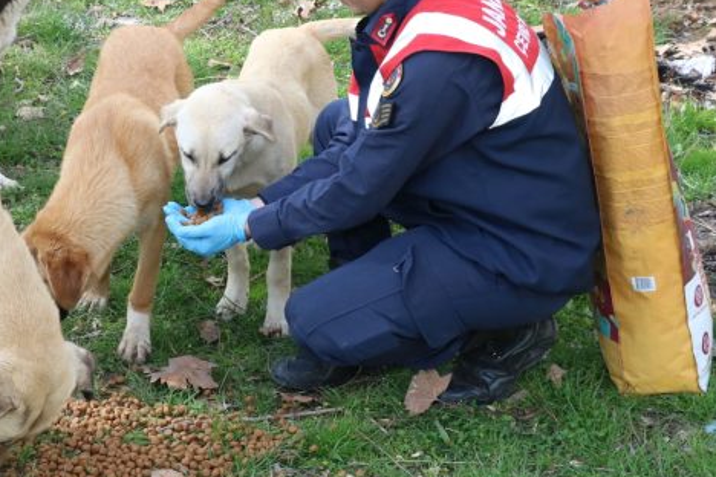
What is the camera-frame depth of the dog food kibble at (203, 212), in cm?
450.4
